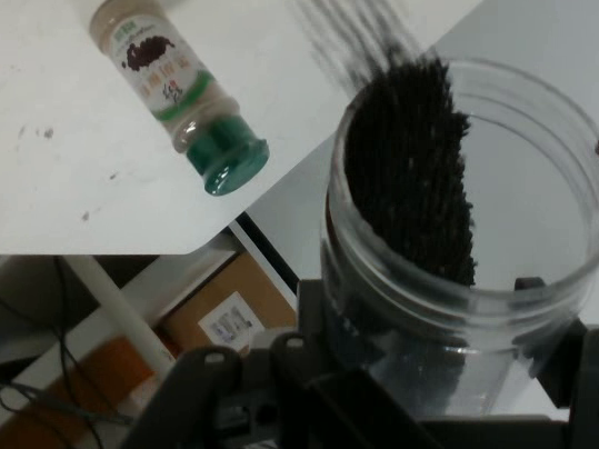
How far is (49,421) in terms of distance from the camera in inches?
48.12

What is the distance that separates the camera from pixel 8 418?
1229 mm

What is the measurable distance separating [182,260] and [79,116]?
0.81 m

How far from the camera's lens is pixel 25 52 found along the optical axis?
319 millimetres

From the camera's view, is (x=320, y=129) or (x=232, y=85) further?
(x=320, y=129)

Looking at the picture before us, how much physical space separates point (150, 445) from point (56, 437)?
123.3 centimetres

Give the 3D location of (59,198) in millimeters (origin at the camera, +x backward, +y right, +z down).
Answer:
(-458, -160, -17)

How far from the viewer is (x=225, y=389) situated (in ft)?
0.43

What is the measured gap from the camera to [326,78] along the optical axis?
1.971 ft

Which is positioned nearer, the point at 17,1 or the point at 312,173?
the point at 17,1

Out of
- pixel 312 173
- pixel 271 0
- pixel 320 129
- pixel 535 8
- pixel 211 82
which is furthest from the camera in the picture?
pixel 312 173

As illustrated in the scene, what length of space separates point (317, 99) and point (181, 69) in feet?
1.06

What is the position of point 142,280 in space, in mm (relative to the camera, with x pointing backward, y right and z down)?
(-1196, -276, 99)

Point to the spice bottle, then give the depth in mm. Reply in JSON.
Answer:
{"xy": [179, 98], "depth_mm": 317}

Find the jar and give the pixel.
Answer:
[471, 250]

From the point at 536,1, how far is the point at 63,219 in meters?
0.59

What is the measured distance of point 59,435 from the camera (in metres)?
1.22

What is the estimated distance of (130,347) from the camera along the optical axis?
1.19m

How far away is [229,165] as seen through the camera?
31.2cm
